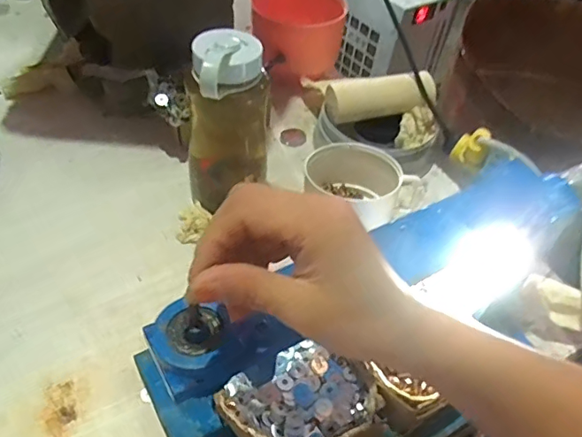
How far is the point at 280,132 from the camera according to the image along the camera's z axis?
740 millimetres

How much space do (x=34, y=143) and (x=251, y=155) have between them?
12.81 inches

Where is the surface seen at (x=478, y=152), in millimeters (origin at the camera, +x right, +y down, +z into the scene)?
(243, -85, 657)

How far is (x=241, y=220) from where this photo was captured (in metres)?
0.243

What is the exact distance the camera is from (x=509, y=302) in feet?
1.731

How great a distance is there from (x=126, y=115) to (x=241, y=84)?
0.294 metres

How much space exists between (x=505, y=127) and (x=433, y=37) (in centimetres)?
77.9

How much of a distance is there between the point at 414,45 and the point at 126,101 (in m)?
1.272

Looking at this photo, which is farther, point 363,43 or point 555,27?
point 363,43

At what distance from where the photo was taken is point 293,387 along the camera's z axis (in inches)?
17.17

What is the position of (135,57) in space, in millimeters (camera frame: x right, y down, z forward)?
(-201, -208, 660)

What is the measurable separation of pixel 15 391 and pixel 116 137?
0.370m

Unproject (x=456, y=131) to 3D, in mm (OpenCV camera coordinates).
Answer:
(415, -218, 1272)

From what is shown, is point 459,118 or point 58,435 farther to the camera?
point 459,118

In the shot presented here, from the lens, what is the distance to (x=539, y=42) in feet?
5.170

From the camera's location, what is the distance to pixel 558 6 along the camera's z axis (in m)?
1.447

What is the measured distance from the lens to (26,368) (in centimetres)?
47.5

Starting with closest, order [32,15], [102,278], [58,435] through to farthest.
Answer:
[58,435]
[102,278]
[32,15]

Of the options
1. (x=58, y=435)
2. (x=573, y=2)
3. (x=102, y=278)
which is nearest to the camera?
(x=58, y=435)

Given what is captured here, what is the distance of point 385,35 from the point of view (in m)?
1.755

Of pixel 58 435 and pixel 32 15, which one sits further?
pixel 32 15

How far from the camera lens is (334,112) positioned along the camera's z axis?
67.3cm

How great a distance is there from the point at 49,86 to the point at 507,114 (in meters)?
0.854
